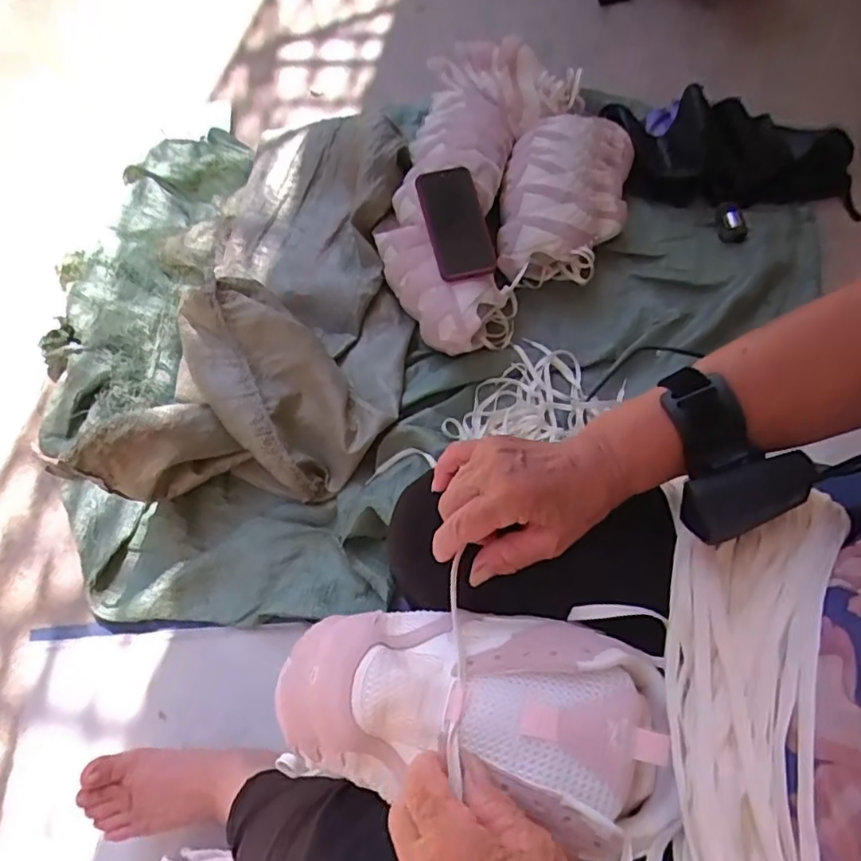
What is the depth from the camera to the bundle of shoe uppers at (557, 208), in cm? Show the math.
Opposite edges: (550, 116), (550, 277)
Real size across the view ~ 26.8 cm
Size in the image = 277 - 116 = 161 px
Focal length ~ 590 px
Distance from the camera = focal length * real size / size in the image = 590 * 26.8 / 161 = 98.2 cm
